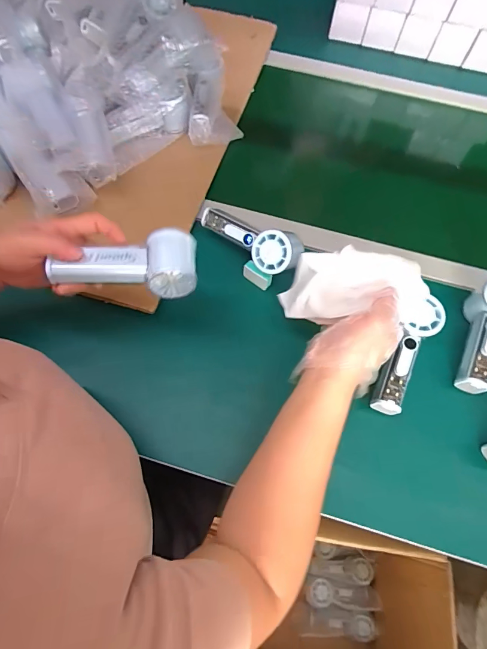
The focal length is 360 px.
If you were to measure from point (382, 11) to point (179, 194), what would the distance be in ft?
1.729

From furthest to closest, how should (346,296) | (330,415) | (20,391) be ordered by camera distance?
(346,296), (330,415), (20,391)

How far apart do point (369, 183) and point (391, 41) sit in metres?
0.369

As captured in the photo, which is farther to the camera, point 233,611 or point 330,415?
point 330,415

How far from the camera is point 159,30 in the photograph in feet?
1.743

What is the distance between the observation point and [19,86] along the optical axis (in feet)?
1.693

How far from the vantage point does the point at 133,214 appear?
0.740 meters

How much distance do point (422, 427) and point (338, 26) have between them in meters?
0.784

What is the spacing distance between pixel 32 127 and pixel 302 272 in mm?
445

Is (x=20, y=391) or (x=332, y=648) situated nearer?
(x=20, y=391)

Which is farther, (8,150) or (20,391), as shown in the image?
(8,150)

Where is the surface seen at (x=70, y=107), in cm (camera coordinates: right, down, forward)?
(-25.2, -31.8, 52.6)

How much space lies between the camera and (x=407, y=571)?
0.748 meters

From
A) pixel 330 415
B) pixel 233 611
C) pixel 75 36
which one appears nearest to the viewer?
pixel 233 611

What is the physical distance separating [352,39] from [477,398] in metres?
0.743

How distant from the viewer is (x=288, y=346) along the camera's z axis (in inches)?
18.48

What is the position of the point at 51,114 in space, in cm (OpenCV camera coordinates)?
(-28.5, -31.2, 53.4)

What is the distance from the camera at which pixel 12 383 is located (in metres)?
0.306

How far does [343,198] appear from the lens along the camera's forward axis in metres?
1.123

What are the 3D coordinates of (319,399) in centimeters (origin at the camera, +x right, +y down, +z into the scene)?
(7.4, 7.4, 35.4)

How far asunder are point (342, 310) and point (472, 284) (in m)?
0.249

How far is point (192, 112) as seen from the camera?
582 mm

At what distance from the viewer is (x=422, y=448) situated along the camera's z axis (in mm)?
443
